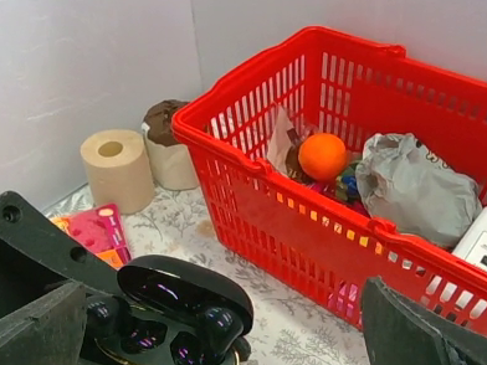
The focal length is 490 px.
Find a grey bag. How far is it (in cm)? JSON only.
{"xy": [408, 188], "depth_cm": 63.9}
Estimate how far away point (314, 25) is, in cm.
77.0
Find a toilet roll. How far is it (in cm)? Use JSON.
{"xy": [116, 157], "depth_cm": 78.0}
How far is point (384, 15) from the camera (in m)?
0.684
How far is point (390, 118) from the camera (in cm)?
74.0
